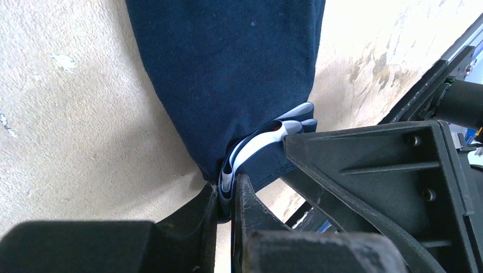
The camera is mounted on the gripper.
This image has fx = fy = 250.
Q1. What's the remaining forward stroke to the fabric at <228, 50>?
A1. Estimated 1.4 inches.

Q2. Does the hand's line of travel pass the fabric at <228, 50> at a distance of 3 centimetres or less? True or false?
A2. False.

